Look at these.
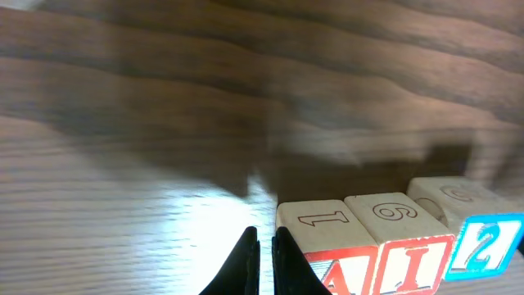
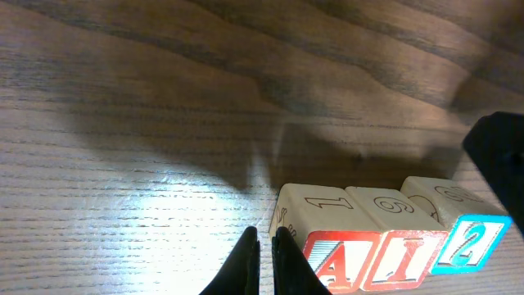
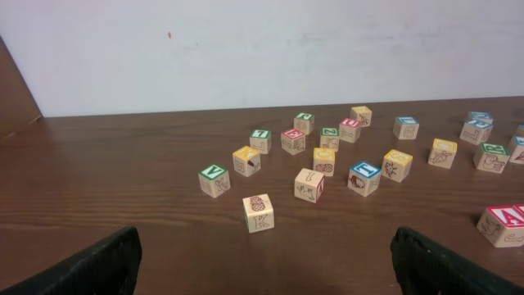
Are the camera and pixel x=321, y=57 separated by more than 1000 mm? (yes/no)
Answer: no
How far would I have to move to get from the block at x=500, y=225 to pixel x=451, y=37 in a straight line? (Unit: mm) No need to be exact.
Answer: Close to 439 mm.
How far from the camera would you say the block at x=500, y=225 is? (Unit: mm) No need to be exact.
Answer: 265 mm, roughly.
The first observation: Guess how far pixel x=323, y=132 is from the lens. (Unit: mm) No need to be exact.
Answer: Maybe 105 mm.
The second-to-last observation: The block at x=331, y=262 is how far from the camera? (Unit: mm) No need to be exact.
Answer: Roughly 92 mm from the viewpoint.
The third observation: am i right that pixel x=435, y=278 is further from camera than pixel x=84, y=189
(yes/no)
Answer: no
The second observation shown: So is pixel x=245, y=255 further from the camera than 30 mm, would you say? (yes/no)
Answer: yes
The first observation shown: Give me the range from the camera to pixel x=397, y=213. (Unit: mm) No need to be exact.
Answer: That's 105 mm.
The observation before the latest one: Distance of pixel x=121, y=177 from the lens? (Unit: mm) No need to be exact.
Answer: The depth is 94 mm.
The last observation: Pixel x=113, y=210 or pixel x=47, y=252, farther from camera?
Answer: Pixel x=113, y=210 is the farther one.
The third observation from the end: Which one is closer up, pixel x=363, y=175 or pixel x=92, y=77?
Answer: pixel x=92, y=77
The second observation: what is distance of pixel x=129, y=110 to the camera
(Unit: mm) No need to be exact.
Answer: Estimated at 86 mm.
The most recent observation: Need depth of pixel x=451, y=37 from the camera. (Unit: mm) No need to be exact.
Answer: Pixel x=451, y=37 sits about 544 mm away.
